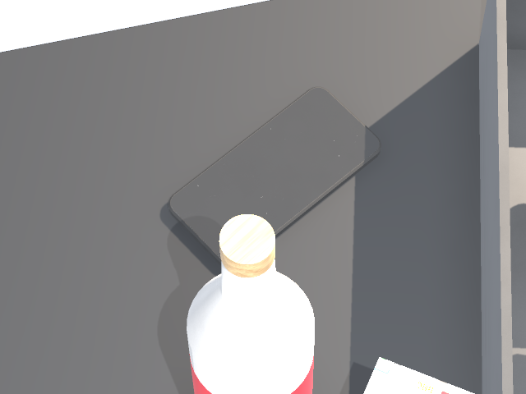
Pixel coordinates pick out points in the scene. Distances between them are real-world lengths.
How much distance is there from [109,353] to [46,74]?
0.778 ft

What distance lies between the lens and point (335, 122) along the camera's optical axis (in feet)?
4.278

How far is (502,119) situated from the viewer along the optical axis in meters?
1.175

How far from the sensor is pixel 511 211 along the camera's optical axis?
50.16 inches

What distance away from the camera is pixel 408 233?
127.0cm

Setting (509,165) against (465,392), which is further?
(509,165)

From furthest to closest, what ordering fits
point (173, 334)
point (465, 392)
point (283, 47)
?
point (283, 47)
point (173, 334)
point (465, 392)

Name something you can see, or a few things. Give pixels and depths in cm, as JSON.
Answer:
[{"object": "bottle", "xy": [251, 320], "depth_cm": 98.6}]

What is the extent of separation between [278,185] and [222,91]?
9.6 centimetres

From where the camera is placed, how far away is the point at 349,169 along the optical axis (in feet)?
4.217

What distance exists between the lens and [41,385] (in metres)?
1.218

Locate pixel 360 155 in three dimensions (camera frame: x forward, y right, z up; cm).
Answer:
(129.1, 7.2, 3.1)

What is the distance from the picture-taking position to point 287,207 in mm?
1272

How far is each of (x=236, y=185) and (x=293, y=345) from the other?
0.285m

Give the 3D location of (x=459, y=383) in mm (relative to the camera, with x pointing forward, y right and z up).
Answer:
(1216, 136, -130)

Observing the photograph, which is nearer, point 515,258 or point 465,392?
point 465,392

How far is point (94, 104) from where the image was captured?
1.323m

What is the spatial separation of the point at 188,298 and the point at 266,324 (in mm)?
263
